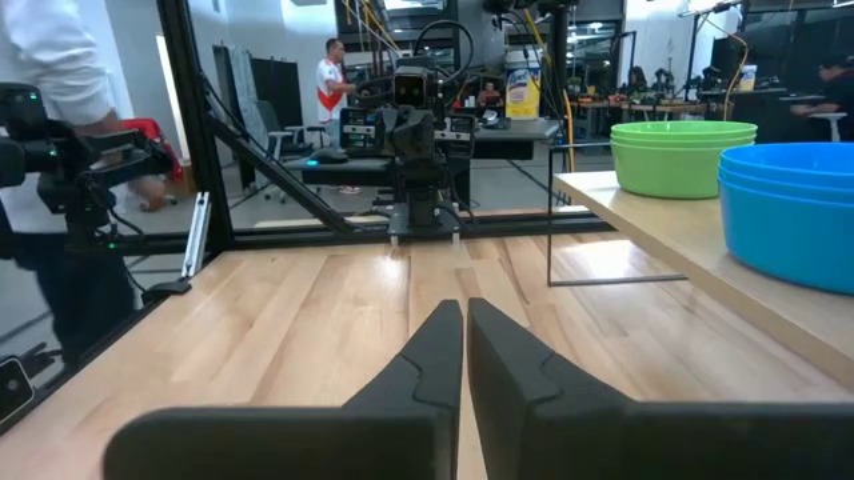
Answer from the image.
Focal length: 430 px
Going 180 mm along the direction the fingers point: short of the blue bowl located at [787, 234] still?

No.

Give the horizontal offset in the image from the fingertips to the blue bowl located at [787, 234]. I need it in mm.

right: 168

